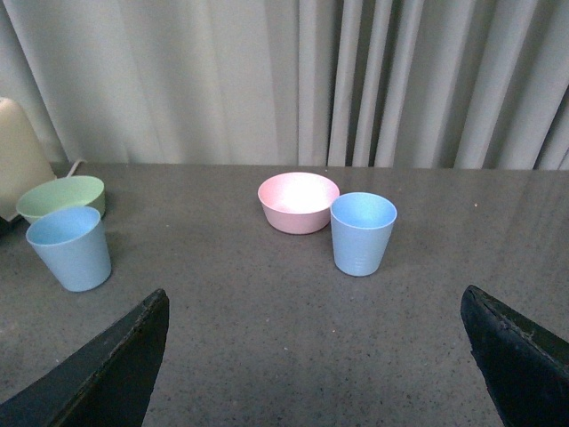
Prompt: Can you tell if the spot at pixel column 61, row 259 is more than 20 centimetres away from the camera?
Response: yes

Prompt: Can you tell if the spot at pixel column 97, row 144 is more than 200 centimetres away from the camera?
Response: no

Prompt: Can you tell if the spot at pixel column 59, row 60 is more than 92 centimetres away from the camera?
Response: no

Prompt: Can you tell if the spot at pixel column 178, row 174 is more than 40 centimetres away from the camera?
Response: yes

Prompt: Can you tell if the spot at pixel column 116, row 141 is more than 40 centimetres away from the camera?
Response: yes

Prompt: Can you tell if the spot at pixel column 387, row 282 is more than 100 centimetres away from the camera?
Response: no

